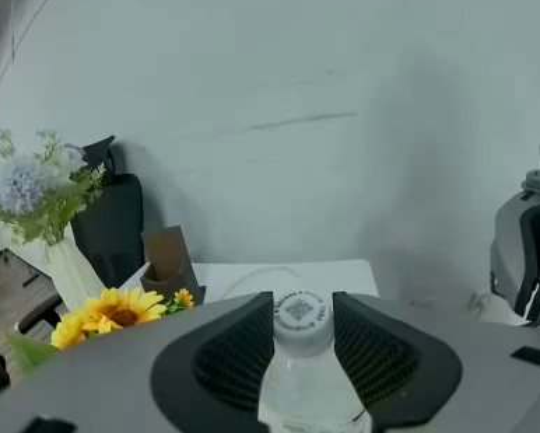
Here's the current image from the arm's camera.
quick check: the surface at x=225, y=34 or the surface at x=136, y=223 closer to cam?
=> The surface at x=225, y=34
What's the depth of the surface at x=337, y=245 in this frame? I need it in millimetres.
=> 663 mm
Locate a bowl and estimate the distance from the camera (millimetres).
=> There isn't a bowl in this view.
